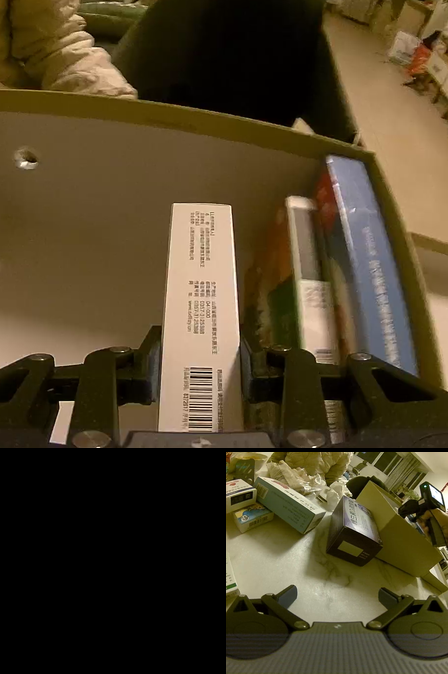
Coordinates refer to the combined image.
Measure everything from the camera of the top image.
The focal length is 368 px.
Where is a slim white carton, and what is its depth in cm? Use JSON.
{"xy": [201, 300], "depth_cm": 11.9}
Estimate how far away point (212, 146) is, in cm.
20.0
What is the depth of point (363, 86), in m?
2.306
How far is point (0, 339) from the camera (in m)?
0.194
